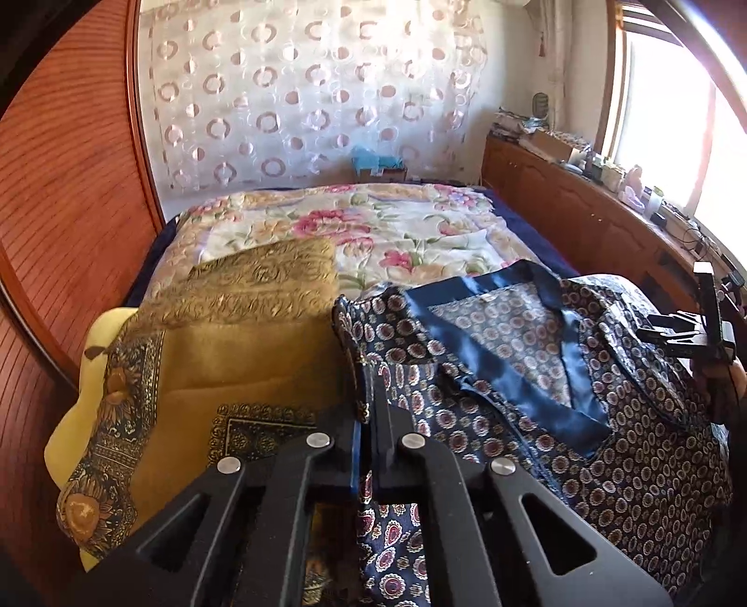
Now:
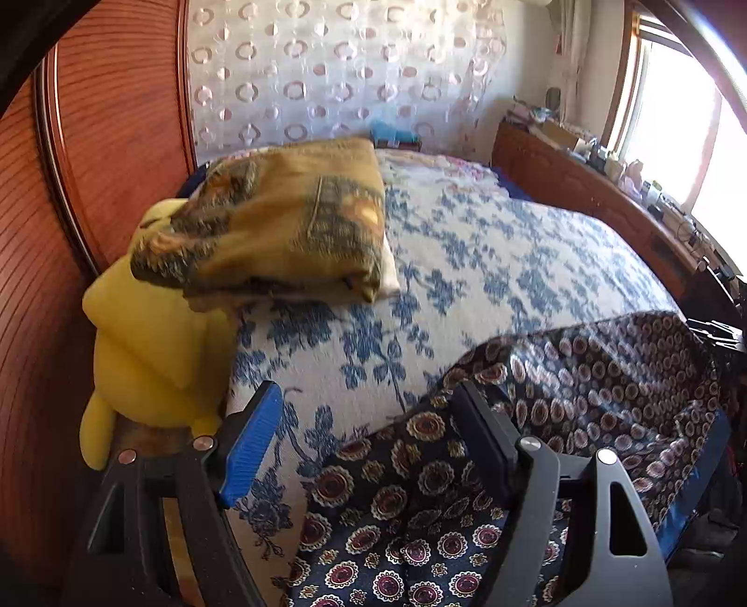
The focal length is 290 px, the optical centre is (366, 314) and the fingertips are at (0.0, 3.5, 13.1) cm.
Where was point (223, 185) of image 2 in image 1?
[121, 390]
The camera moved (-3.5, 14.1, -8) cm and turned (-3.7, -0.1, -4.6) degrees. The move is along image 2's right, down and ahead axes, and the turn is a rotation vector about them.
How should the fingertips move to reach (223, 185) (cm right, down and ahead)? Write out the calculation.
In image 1: (121, 390)
Lens distortion: too large to triangulate
Depth by eye ≈ 21.5 cm
Right of the camera ≈ -12.7 cm
Down from the camera ≈ -11.4 cm
Offset = (right, down, depth) - fingertips = (-12.7, -11.4, 21.5) - (0.0, 3.5, 13.1) = (-12.7, -14.9, 8.4) cm
Between the fingers? no
